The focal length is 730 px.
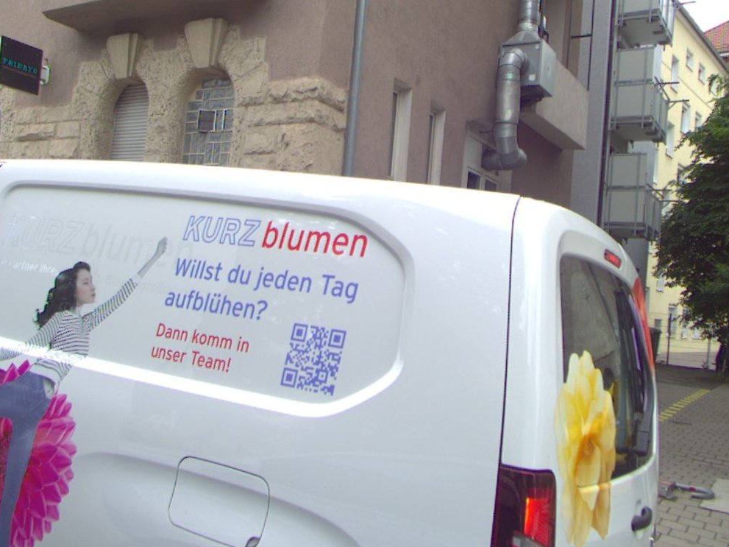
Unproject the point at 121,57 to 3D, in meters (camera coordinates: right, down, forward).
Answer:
(-3.12, -2.65, 9.25)

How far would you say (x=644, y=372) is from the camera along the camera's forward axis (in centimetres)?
210

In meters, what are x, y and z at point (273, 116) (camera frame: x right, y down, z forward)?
(-0.99, -1.64, 7.87)

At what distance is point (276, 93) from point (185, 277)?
6.09 metres

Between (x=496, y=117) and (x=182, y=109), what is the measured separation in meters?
5.08

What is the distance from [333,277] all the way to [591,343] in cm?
63

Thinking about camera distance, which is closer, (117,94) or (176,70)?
(176,70)

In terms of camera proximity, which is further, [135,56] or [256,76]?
[135,56]

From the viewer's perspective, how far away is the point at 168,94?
8.82 metres

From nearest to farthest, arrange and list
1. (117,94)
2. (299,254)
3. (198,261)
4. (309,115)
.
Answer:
1. (299,254)
2. (198,261)
3. (309,115)
4. (117,94)

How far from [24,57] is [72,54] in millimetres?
653

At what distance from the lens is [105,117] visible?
381 inches

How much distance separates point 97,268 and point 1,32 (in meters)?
10.4

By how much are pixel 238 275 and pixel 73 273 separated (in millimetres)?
688

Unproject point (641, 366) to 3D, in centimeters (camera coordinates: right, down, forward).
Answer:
(81, 26, 214)

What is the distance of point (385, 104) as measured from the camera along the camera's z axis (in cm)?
868

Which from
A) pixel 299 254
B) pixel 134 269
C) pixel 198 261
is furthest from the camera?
pixel 134 269

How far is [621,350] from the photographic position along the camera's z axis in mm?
1978

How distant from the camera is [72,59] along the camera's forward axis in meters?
9.92

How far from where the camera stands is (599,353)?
6.01ft

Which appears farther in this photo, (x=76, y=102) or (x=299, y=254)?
(x=76, y=102)

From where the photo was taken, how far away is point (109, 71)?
373 inches

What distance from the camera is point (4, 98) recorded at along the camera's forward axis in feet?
35.0
